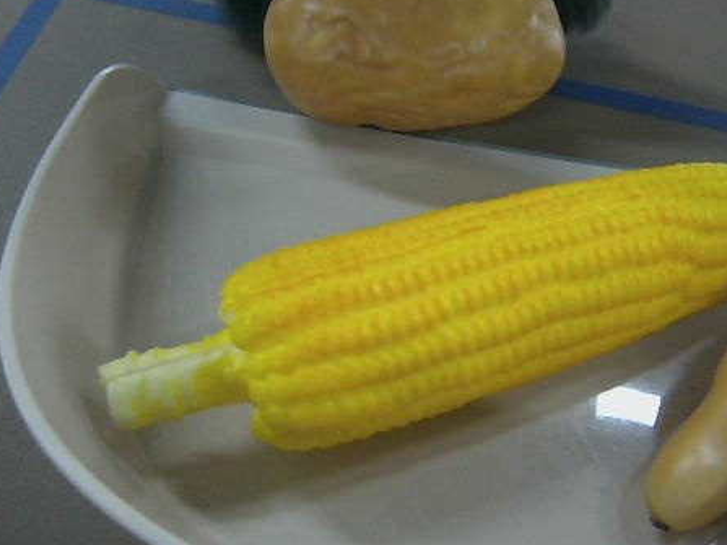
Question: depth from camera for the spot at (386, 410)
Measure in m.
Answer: 0.177 metres.

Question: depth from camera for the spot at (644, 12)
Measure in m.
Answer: 0.304 metres.

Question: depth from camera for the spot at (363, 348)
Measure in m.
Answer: 0.173 metres.

